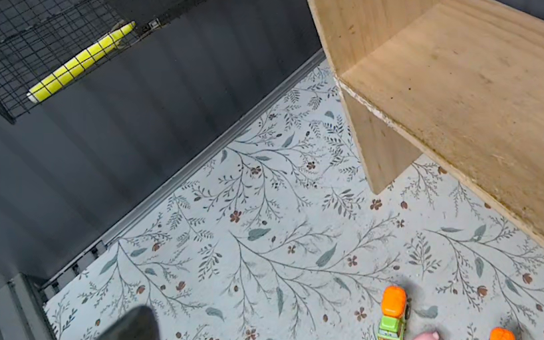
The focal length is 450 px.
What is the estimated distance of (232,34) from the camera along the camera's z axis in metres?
0.802

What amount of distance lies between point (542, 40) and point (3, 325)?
2.530 feet

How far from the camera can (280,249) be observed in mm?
644

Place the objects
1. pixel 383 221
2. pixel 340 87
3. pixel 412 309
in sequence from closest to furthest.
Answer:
pixel 340 87 → pixel 412 309 → pixel 383 221

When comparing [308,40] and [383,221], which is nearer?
[383,221]

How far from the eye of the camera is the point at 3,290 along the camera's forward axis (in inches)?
31.24

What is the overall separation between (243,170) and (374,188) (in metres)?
0.226

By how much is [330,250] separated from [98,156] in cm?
39.4

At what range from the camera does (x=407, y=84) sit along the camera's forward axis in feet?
1.412

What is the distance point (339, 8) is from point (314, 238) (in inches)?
12.21

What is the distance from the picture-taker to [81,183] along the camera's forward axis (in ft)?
2.584

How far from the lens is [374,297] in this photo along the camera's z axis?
1.819 ft

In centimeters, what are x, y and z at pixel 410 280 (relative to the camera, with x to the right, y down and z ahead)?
(16.7, 12.3, 54.6)

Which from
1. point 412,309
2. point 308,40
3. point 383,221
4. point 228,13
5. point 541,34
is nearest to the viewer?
point 541,34

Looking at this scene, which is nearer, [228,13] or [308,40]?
[228,13]

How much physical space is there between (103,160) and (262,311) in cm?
35.5

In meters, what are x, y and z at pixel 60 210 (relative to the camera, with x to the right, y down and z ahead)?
(-0.300, 0.046, 0.791)

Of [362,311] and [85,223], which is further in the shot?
[85,223]

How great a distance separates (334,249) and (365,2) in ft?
1.012

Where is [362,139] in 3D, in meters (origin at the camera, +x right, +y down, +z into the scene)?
(0.111, -0.034, 0.550)

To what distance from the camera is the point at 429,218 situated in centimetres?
58.0

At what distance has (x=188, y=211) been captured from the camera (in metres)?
0.745

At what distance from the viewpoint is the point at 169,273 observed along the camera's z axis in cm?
69.3
